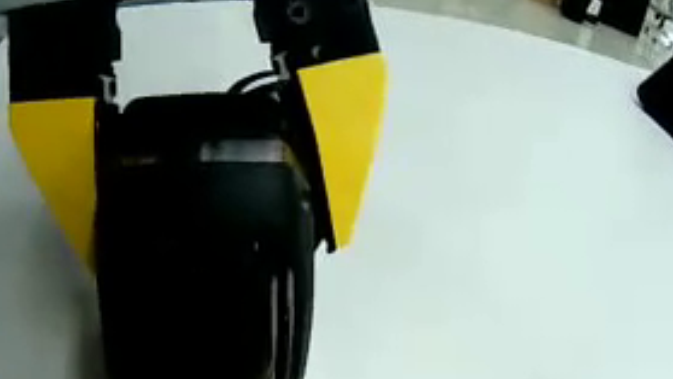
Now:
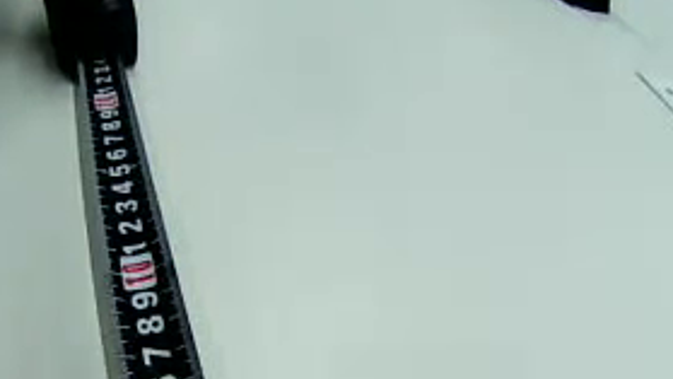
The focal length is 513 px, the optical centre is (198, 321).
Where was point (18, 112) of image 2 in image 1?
out of view
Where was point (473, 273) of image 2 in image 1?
out of view
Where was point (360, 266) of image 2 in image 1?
out of view
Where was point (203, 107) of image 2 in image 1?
out of view
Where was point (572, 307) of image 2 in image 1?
out of view
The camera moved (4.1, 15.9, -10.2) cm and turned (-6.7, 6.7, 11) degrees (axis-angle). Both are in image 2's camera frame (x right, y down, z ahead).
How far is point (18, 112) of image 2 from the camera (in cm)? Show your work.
In image 1: out of view, so can't triangulate
Depth by eye ≈ 23.3 cm
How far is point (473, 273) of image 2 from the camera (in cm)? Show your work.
In image 1: out of view, so can't triangulate
Depth by eye ≈ 17.2 cm
